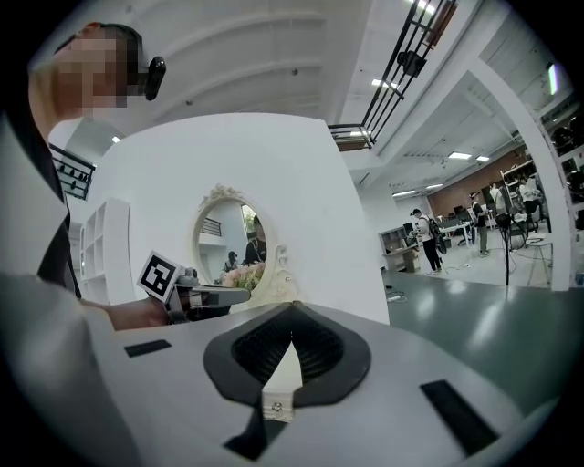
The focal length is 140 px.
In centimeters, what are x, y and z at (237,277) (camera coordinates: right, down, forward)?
(-22.1, 17.1, 52.1)

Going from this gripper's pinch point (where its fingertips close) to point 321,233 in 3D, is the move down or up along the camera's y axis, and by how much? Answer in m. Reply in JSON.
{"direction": "up", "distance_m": 0.060}

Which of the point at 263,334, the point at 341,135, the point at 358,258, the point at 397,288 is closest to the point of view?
the point at 263,334

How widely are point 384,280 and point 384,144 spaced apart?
2.83m

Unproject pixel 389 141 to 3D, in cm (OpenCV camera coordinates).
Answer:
(183.1, -177.9, 201.1)

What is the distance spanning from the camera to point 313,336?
0.255ft

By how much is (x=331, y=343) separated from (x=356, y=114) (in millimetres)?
5691

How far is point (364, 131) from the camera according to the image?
8.892ft

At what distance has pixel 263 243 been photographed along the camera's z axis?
73.1 centimetres

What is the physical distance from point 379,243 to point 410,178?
7.766 feet

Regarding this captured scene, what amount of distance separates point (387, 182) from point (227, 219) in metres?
4.63

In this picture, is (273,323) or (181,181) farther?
(181,181)

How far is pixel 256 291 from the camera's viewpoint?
66.8cm

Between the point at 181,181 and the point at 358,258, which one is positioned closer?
the point at 358,258

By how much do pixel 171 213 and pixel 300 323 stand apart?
3.743 ft

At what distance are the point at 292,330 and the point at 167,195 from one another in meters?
1.25

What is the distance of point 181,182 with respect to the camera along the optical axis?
32.58 inches

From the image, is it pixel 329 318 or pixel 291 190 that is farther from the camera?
pixel 291 190

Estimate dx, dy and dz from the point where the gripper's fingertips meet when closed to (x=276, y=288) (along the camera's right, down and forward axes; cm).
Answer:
(-7.7, 21.5, 55.9)

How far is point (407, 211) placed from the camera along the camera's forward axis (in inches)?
153.05

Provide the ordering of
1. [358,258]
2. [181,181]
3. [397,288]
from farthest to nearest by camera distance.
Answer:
[397,288] > [181,181] > [358,258]

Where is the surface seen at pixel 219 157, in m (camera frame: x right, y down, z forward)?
(-0.524, -0.559, 0.846)

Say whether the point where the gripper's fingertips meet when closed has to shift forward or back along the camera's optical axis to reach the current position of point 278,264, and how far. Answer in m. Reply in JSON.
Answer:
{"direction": "forward", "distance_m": 0.588}

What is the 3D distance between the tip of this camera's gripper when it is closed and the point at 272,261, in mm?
595

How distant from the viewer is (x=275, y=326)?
0.09 meters

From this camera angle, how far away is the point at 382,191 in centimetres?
362.6

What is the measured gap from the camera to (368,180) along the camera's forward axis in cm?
315.7
